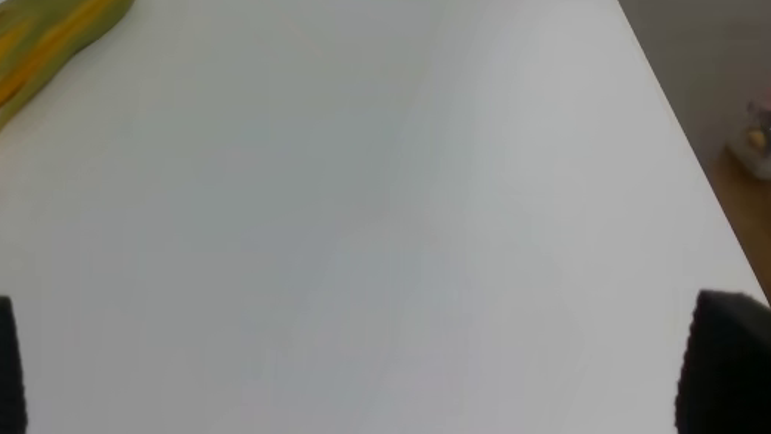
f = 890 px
<question>Relative to the gripper, how far over to the left or right is the corn (m)? A rough figure will do. Use a full sentence.</question>
<answer>The left/right displacement of the corn relative to the tool tip is 0.18 metres left.</answer>
<question>Determine the axial distance between the fingertips and the corn. I need it in m. A rough figure will do. Use a full sentence.</question>
<answer>Counting only the direction the gripper points, the corn is ahead of the jaw tips by 0.37 metres.</answer>
